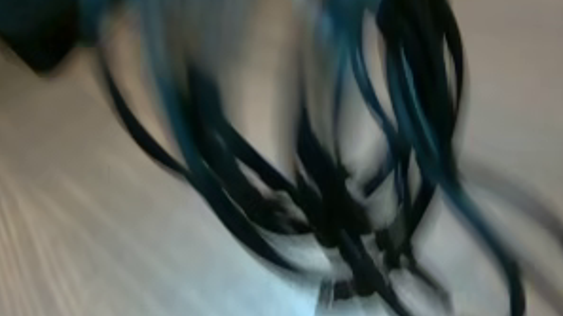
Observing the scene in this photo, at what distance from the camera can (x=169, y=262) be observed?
443 millimetres

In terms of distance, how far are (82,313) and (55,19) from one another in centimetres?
31.8

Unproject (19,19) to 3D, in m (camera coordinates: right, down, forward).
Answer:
(-0.066, -0.035, 0.150)

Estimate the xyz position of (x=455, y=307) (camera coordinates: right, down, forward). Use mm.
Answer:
(98, 84, 351)

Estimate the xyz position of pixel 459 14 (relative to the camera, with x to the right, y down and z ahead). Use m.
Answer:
(0.162, -0.132, 0.566)

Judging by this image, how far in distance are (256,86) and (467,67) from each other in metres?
0.19

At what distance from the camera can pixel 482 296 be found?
1.154 ft

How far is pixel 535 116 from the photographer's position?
443 mm

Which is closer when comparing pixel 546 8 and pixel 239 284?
pixel 239 284

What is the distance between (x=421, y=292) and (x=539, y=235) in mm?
78

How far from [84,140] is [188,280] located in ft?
0.79

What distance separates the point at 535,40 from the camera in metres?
0.51

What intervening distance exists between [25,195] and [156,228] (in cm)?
16.6

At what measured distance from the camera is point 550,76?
468mm

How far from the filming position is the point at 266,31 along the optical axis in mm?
651

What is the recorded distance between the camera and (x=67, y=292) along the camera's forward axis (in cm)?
45.1

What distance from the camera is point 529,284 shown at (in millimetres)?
348

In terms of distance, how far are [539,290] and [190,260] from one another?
0.745 ft

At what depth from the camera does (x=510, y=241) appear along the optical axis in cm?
37.2
